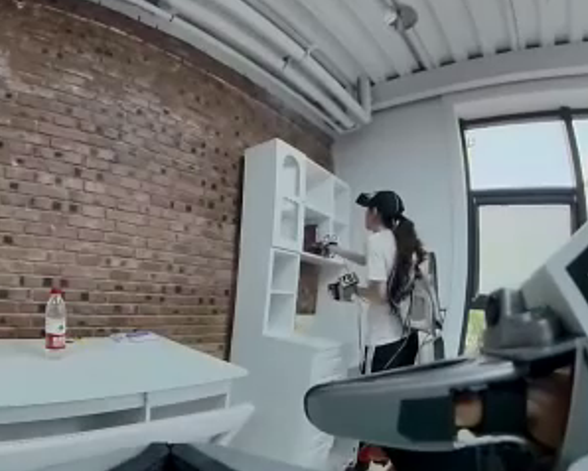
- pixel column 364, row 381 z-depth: 14 centimetres
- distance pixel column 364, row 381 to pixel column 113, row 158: 150 centimetres
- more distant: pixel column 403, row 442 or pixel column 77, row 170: Pixel column 77, row 170
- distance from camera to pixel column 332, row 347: 158 centimetres
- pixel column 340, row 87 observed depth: 234 centimetres
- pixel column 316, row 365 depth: 147 centimetres
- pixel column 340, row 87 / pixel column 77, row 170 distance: 195 centimetres
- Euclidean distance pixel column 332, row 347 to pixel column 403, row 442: 155 centimetres
